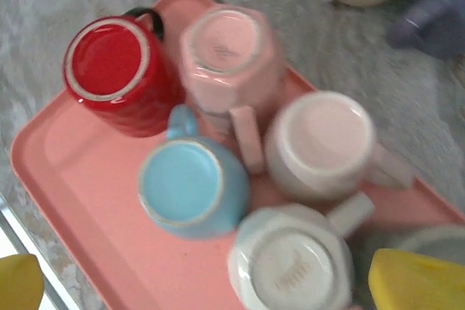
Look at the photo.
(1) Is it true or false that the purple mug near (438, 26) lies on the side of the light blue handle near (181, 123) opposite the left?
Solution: true
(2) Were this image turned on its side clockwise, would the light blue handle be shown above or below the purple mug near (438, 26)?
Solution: above
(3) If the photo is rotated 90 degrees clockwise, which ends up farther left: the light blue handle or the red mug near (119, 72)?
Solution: the light blue handle
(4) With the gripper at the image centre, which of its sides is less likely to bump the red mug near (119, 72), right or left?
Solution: right
